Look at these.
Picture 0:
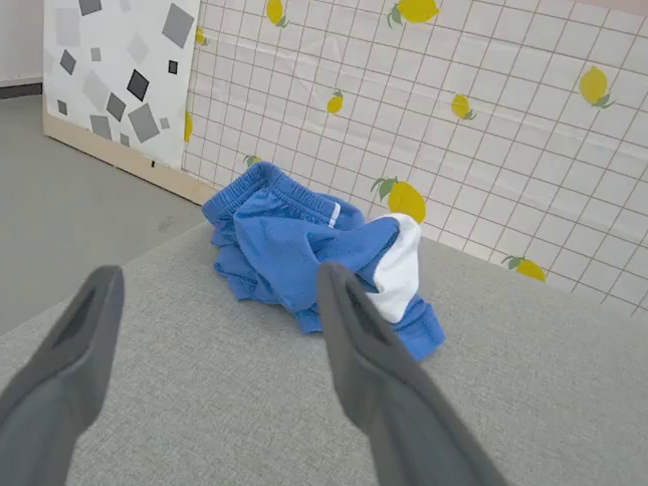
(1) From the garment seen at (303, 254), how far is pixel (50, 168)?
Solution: roughly 128.3 cm
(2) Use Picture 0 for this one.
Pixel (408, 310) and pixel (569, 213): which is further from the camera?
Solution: pixel (569, 213)
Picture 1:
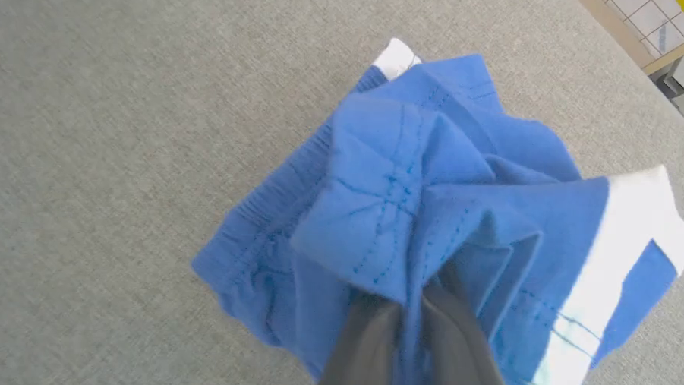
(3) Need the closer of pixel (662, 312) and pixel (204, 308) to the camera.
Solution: pixel (204, 308)
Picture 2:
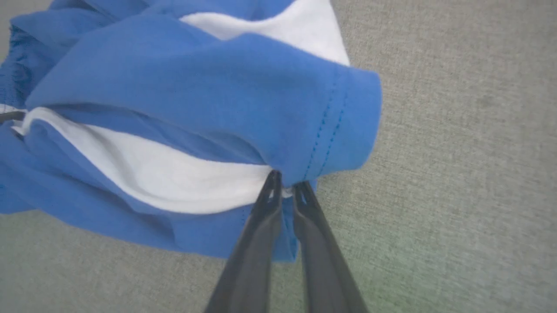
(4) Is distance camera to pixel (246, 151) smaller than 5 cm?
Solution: no
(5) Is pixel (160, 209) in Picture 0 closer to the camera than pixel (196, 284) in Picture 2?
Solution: no
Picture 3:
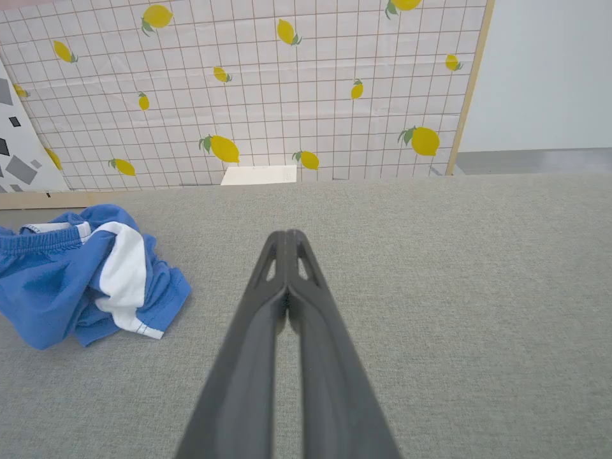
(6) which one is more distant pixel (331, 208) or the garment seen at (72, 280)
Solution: pixel (331, 208)
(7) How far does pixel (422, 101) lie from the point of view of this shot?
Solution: roughly 84.4 cm
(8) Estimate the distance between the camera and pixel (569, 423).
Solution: roughly 20.1 cm
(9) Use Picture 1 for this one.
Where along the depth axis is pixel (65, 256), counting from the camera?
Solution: roughly 16.4 cm
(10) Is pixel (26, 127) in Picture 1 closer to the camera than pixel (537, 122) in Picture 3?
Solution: yes
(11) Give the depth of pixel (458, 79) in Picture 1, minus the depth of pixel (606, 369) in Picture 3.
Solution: -7.1 cm
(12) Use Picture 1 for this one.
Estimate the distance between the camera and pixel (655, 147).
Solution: roughly 22.5 cm
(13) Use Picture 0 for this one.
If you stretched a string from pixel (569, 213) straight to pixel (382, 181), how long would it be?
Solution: roughly 33.3 cm
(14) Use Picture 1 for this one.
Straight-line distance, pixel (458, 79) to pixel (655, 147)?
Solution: roughly 17.8 cm
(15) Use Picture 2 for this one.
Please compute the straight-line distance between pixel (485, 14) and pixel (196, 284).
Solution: roughly 22.9 cm
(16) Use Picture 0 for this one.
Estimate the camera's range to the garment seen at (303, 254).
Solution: roughly 32.2 cm
